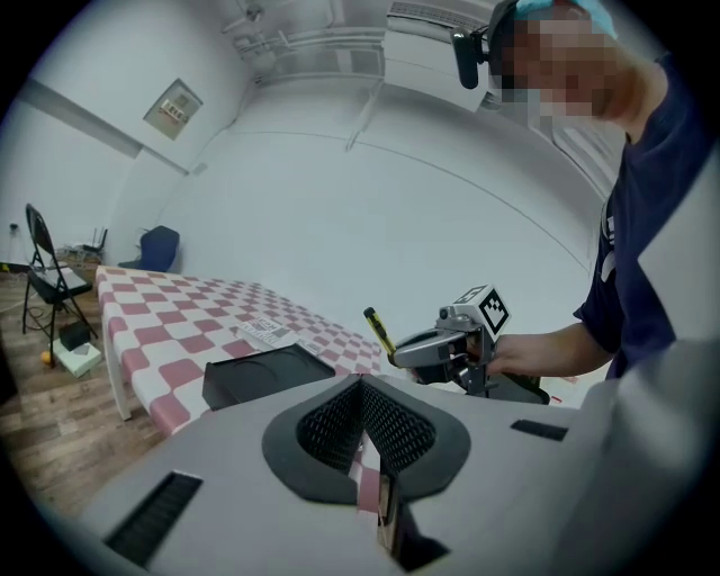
the spot at <245, 296> range from camera ... 809 mm.
the spot at <236, 199> range from camera ... 1240 mm.
the spot at <380, 198> range from camera ... 1113 mm.
the spot at <230, 225> range from camera ... 1238 mm.
the spot at <257, 236> range from camera ... 1203 mm.
the spot at <442, 141> range from camera ... 1080 mm.
distance camera to the spot at <397, 155> ... 1110 mm.
